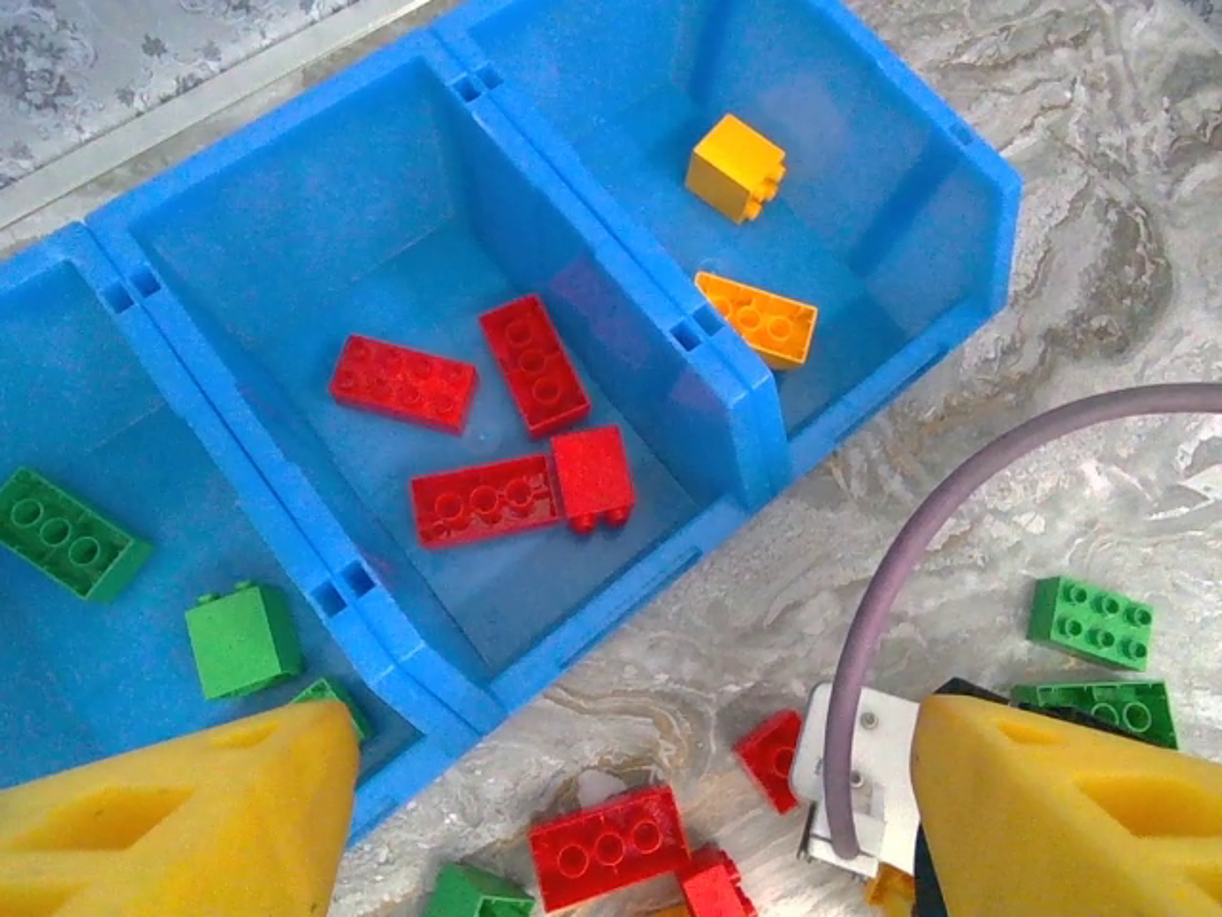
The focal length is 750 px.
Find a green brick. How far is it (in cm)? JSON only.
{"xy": [48, 526], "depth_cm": 32.6}
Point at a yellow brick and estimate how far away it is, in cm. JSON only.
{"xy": [736, 170], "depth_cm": 38.8}
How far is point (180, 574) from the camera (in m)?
0.345
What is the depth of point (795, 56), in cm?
35.0
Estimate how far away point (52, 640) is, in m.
0.332
